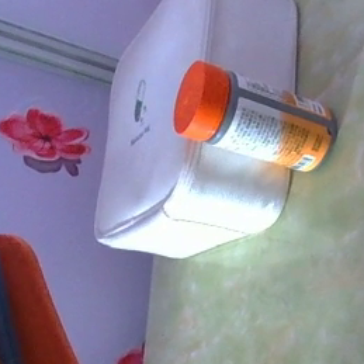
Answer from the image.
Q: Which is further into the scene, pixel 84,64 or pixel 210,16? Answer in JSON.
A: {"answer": "pixel 84,64"}
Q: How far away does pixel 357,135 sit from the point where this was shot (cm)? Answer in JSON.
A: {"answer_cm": 37.3}
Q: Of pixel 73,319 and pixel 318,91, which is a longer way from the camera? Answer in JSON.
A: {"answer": "pixel 73,319"}
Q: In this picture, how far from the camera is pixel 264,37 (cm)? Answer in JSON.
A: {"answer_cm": 46.3}
